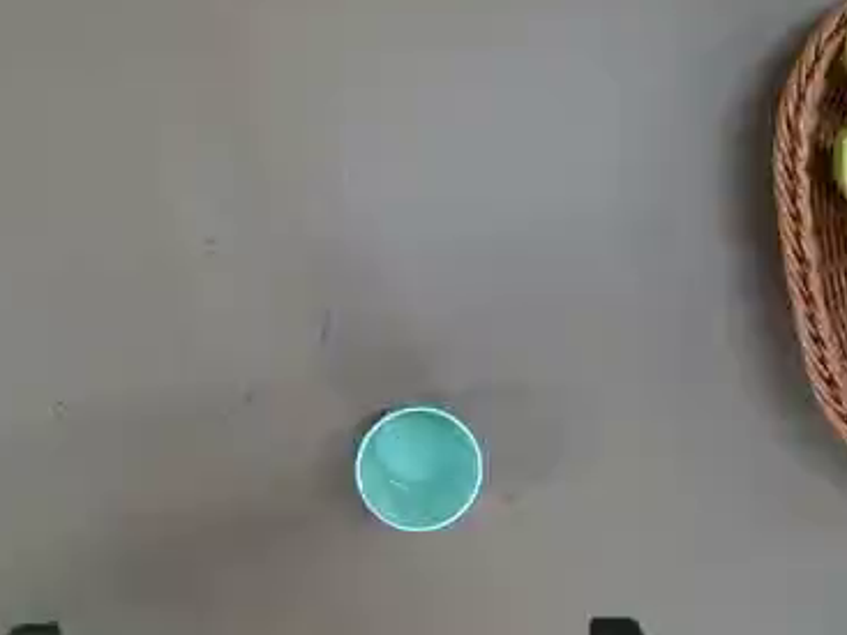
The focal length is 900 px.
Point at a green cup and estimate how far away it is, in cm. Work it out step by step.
Position in the image: (418, 460)
Endpoints: (356, 468), (483, 468)
Apparent span = 483 − 356 = 127 px
True span ≈ 8.3 cm
Depth = focal length × true span / apparent span = 900 × 8.3 / 127 = 58.8 cm
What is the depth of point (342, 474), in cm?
63.0
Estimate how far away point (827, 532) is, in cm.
62.8
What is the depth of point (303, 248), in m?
0.62
